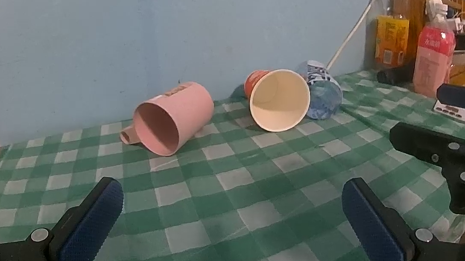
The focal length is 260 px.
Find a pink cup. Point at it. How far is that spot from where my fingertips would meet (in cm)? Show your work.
Where the fingertips would meet: pixel (230, 169), depth ≈ 13.1 cm
Pink cup: pixel (193, 104), depth ≈ 33.3 cm
Ahead = object depth - fingertip depth = 33.3 - 13.1 = 20.2 cm
Right of the fingertips ≈ -4.8 cm
Down from the fingertips ≈ -3.1 cm
Total distance = sqrt(ahead^2 + right^2 + down^2) = sqrt(20.2^2 + (-4.8)^2 + (-3.1)^2) = 21.0 cm
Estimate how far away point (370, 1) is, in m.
0.56
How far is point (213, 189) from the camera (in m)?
0.26
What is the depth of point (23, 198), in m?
0.23
